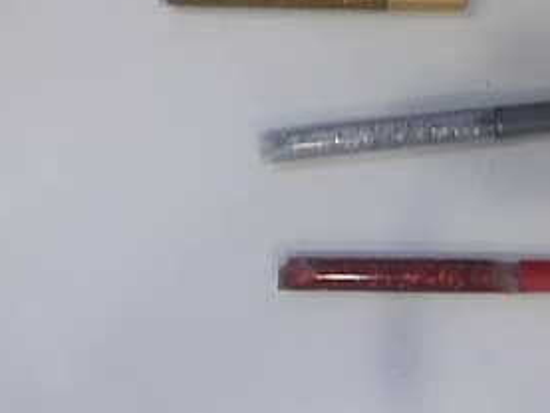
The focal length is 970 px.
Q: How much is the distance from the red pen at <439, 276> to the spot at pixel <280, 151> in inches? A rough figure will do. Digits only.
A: 3
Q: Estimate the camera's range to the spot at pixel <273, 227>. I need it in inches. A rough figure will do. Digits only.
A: 16
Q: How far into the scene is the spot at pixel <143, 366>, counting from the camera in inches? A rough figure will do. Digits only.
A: 16
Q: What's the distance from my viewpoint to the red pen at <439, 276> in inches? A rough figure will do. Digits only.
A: 15
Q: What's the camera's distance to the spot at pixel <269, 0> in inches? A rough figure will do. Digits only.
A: 17
